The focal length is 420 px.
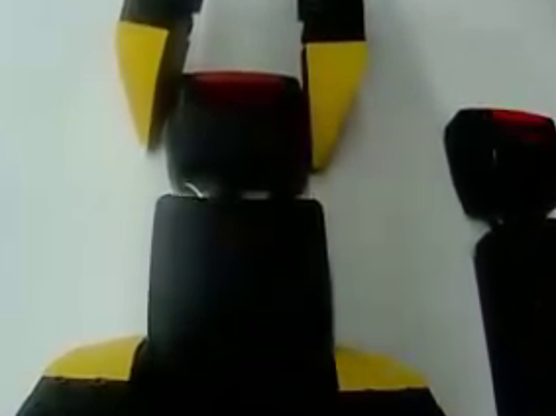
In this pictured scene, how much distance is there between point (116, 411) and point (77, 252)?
77mm

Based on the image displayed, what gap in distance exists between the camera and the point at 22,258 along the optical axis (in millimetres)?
132

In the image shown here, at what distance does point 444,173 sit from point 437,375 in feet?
0.28

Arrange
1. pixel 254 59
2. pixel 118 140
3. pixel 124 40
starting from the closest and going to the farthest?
pixel 124 40, pixel 118 140, pixel 254 59

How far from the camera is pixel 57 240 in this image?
13.8cm

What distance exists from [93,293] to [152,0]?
107 millimetres

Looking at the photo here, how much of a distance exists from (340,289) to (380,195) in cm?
4.3

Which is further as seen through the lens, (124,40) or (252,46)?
(252,46)

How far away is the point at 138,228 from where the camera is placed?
145 millimetres

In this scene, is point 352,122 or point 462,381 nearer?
point 462,381

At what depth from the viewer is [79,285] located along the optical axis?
0.13 meters

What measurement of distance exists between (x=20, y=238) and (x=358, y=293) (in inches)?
4.94

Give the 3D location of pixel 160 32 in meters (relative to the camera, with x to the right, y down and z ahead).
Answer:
(-0.042, -0.063, 0.136)

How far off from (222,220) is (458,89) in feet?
0.50

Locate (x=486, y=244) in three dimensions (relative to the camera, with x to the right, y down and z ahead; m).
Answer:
(0.077, 0.015, 0.141)

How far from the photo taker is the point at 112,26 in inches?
7.54

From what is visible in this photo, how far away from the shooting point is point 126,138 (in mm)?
161

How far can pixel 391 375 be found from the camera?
95 mm

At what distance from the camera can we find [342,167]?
0.17 meters

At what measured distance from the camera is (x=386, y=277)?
148 millimetres

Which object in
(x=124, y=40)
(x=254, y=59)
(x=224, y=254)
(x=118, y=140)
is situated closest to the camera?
(x=224, y=254)

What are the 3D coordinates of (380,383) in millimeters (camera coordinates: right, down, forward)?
(25, 43, 93)

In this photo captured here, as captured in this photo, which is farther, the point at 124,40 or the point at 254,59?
the point at 254,59
